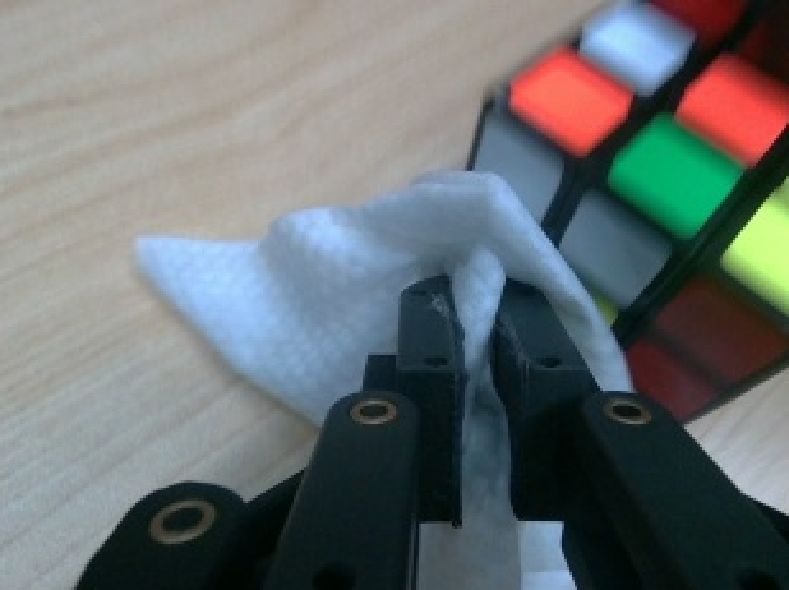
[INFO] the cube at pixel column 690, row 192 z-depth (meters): 0.075
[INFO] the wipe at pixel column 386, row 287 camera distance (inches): 3.8
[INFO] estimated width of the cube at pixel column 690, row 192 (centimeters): 1.5
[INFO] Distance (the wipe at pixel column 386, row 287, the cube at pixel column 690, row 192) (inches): 1.9
